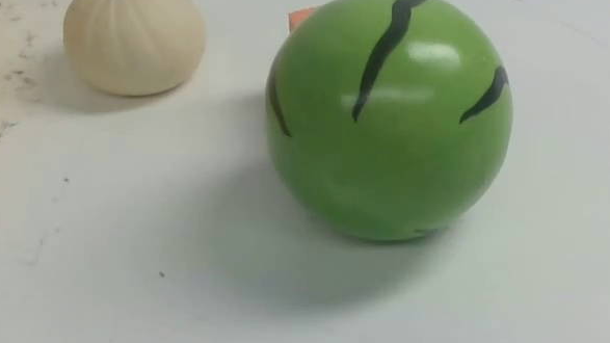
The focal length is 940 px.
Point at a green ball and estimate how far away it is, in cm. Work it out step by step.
Pixel: (390, 98)
Endpoints: (267, 114), (511, 114)
Size in pixels = 511 - 267 = 244 px
Actual size ≈ 7.2 cm
Depth = focal length * actual size / size in pixels = 940 * 7.2 / 244 = 27.7 cm
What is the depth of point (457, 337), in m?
0.28
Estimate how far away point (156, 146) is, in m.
0.34
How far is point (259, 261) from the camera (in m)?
0.30
